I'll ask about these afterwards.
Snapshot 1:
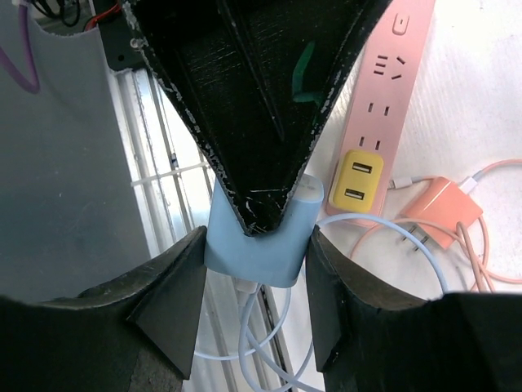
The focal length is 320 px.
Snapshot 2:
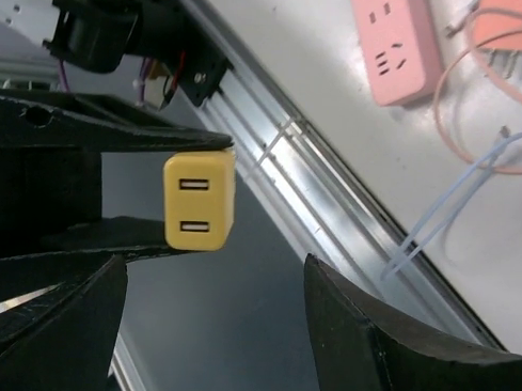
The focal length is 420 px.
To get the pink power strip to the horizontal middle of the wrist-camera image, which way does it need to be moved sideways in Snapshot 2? left
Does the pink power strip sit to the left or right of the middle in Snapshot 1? right
